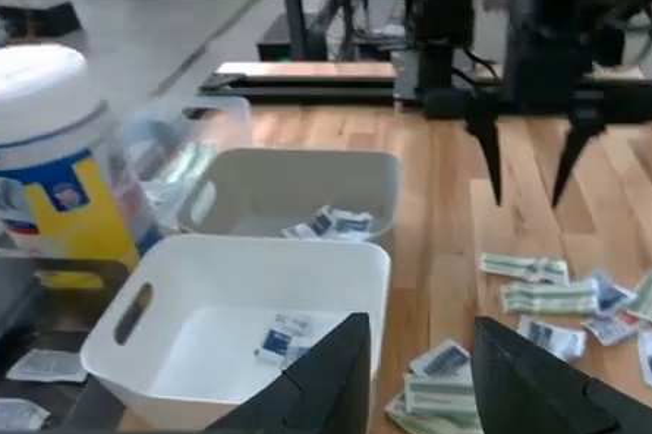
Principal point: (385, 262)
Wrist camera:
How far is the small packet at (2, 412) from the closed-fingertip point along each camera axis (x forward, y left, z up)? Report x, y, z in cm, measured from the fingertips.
(24.2, 29.6, -9.4)
